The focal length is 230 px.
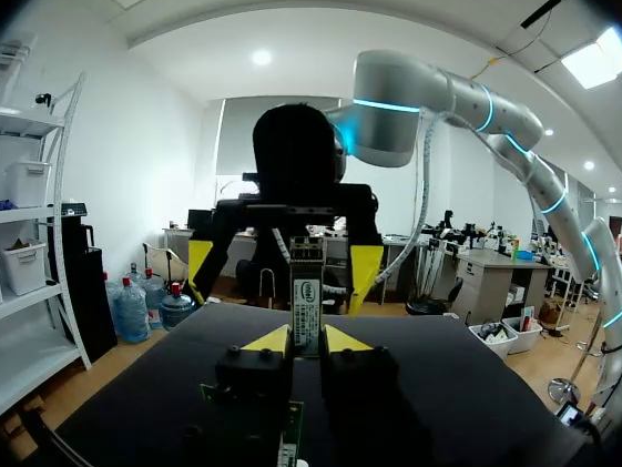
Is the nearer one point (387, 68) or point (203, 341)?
point (387, 68)

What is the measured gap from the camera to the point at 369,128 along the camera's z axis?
285 mm

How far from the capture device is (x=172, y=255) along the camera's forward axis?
166.7 centimetres

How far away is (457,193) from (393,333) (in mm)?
2842

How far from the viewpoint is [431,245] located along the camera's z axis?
2182 mm

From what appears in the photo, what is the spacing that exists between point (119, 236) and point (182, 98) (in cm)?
186.8

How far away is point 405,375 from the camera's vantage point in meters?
0.32

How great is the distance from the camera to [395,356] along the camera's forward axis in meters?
0.38

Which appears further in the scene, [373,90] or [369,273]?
[373,90]

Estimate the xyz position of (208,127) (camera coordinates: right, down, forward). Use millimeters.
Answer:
(-1454, -1541, 2877)

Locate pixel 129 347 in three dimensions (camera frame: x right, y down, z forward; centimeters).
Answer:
(-128.5, 80.2, 112.6)

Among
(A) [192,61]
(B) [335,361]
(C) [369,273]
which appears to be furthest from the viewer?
(A) [192,61]

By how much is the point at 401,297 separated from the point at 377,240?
2.90m

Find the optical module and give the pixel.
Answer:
(306,292)

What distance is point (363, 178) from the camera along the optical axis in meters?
2.80

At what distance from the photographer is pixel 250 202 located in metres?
0.20

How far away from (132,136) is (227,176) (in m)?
1.44

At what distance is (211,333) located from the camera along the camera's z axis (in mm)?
417
